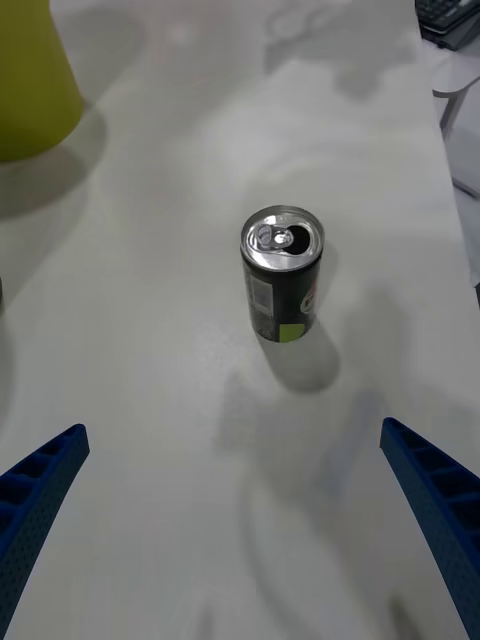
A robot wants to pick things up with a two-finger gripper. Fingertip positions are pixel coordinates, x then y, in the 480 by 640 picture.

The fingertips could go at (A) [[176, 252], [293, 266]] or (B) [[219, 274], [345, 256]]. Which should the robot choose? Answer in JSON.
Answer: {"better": "B", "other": "finger_hits_object"}

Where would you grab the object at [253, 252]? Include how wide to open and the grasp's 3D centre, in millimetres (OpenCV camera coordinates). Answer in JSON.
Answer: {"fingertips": [[229, 266], [337, 265]], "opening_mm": 73, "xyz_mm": [30, -38, 268]}

